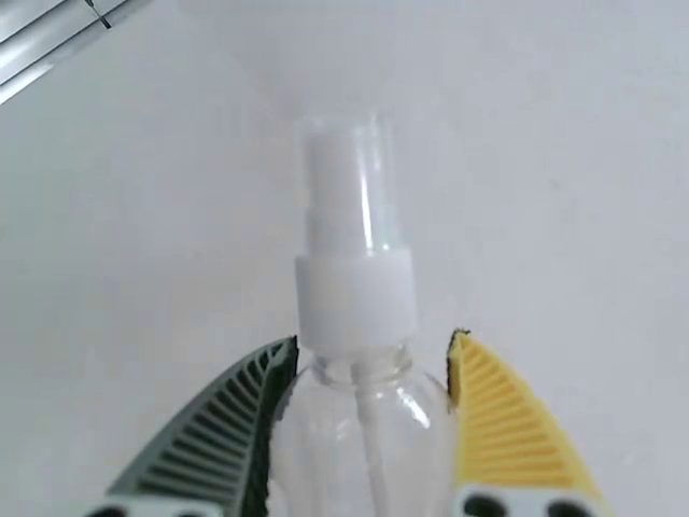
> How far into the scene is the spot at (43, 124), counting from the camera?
About 28.0 cm.
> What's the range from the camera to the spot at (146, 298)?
About 25.9 cm.
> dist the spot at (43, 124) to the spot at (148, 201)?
About 8.0 cm.
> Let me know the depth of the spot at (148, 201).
About 26.9 cm.
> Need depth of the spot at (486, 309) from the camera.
About 25.5 cm.
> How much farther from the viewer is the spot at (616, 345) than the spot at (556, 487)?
About 17.1 cm.
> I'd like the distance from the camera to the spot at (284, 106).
About 28.0 cm.
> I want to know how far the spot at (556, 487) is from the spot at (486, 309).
About 18.2 cm.
